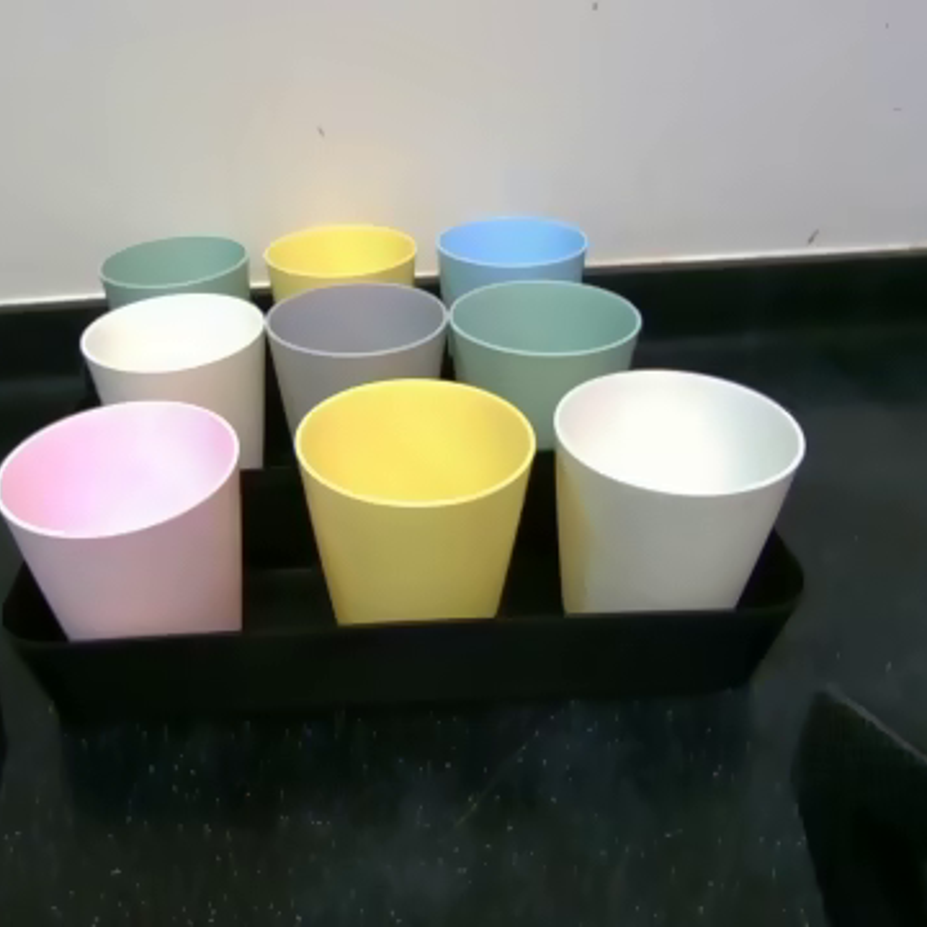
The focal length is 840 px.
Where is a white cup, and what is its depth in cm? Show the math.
Position in the image: (678, 446)
Edges: (678, 373), (684, 610)
Size in the image = √((684 − 678)² + (610 − 373)²) = 237 px
Real size ≈ 8.2 cm
Distance from the camera = focal length × real size ÷ size in the image = 840 × 8.2 ÷ 237 = 29.1 cm
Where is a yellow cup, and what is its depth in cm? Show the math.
Position in the image: (415, 446)
Edges: (412, 379), (423, 618)
Size in the image = √((423 − 412)² + (618 − 379)²) = 239 px
Real size ≈ 8.3 cm
Distance from the camera = focal length × real size ÷ size in the image = 840 × 8.3 ÷ 239 = 29.2 cm
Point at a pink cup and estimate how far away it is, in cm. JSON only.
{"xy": [119, 498], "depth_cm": 29.6}
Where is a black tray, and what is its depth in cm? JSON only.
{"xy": [297, 660], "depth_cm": 26.7}
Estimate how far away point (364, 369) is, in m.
0.320
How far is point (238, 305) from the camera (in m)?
0.379
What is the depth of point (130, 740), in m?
0.284
